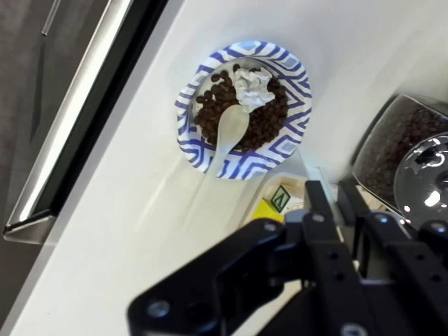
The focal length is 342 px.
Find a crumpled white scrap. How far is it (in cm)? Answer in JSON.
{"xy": [254, 89], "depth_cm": 34.9}
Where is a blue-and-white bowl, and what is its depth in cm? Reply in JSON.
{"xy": [298, 100], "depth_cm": 37.7}
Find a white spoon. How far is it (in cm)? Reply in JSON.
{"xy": [233, 125], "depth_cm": 36.8}
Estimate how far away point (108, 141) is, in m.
0.340
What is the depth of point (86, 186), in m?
0.351
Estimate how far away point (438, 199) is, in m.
0.390
